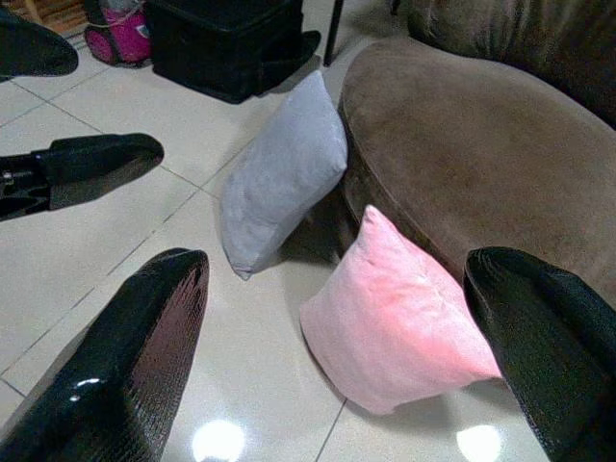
3D dist the grey pillow at pixel (280, 167) to point (551, 45)	616 millimeters.
farther from viewpoint the pink pillow at pixel (390, 322) vs the grey pillow at pixel (280, 167)	The grey pillow.
point (178, 292) depth value	78 millimeters.
sensor-to-point (357, 385) distance	620 millimeters.
further back: point (454, 235) or point (504, 121)	Point (504, 121).
distance camera to point (551, 45)	802 millimeters.
point (138, 52) distance to camera	1262 millimeters.
